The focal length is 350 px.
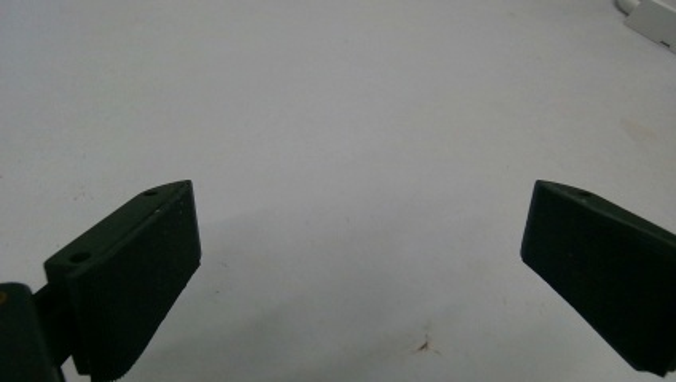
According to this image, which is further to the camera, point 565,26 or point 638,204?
point 565,26

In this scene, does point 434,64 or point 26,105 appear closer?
point 26,105

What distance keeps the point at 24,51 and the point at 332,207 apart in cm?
18.6

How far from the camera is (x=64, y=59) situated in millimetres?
183

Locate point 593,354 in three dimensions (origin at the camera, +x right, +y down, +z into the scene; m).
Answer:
(0.095, 0.061, 0.128)

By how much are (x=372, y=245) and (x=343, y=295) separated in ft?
0.080

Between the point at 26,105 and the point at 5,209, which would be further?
the point at 26,105

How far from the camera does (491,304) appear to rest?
0.134 meters

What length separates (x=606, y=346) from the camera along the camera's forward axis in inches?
5.14

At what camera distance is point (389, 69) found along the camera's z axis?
0.712 feet

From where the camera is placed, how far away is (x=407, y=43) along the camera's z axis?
237 mm

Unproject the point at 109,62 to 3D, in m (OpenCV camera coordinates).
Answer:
(-0.124, -0.070, 0.186)

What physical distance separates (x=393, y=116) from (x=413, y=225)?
68mm

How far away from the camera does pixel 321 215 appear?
5.79 inches

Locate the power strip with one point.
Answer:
[656,15]

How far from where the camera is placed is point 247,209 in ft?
0.473

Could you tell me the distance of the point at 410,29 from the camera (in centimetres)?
24.9

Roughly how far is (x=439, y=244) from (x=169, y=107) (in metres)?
0.145
